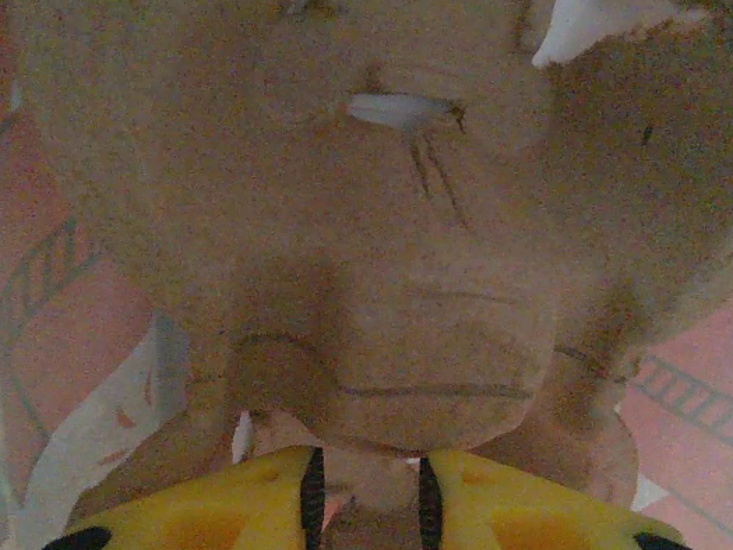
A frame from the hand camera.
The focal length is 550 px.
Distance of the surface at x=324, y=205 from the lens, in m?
About 0.078 m
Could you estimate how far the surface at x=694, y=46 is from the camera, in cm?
About 7.8 cm
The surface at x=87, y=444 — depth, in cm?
About 12.3 cm
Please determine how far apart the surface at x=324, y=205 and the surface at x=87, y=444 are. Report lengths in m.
About 0.088 m
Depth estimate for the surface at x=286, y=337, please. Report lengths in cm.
About 8.3 cm
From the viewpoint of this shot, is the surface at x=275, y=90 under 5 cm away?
No
